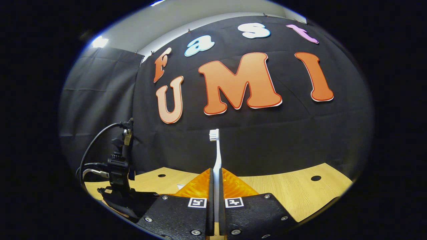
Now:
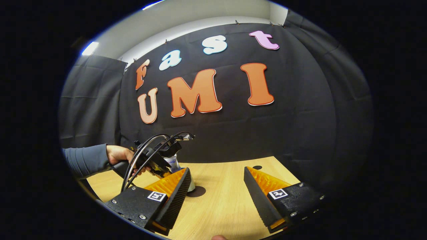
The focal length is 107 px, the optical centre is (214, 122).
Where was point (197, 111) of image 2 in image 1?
[246, 106]
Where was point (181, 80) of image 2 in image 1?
[219, 64]
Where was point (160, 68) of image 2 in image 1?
[187, 54]
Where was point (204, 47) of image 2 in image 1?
[242, 32]
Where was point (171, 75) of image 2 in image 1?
[202, 61]
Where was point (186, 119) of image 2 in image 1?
[227, 118]
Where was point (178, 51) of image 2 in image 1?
[208, 36]
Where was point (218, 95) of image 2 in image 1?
[275, 85]
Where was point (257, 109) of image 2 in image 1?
[319, 106]
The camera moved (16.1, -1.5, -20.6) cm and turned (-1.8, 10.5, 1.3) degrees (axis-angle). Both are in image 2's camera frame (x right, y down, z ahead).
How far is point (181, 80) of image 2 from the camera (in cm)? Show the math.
In image 1: (219, 64)
Lens distortion: too large to triangulate
Depth by eye ≈ 66.6 cm
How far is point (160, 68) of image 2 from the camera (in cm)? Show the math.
In image 1: (187, 54)
Lens distortion: too large to triangulate
Depth by eye ≈ 72.7 cm
